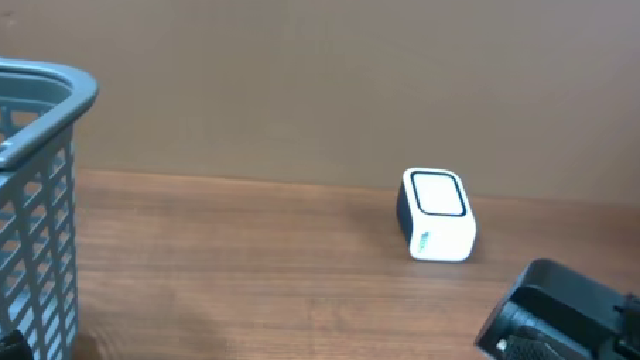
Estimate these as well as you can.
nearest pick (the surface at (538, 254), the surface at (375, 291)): the surface at (375, 291)
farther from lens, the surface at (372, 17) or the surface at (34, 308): the surface at (372, 17)
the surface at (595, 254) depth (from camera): 73.7 centimeters
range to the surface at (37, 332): 32.0 centimeters
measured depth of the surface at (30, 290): 29.7 centimeters
